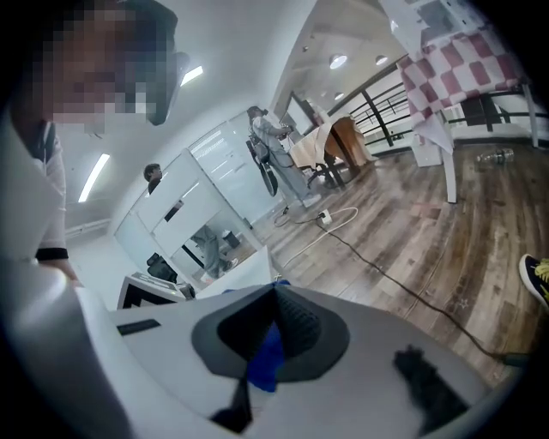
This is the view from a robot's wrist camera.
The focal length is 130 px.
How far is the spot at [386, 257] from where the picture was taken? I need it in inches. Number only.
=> 20.2
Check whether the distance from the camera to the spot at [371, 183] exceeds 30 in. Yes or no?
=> Yes.
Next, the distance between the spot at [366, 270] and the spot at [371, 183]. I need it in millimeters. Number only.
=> 968
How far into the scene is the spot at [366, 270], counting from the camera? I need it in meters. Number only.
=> 0.541
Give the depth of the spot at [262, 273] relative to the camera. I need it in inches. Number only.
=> 12.2
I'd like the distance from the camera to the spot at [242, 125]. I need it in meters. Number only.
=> 2.646
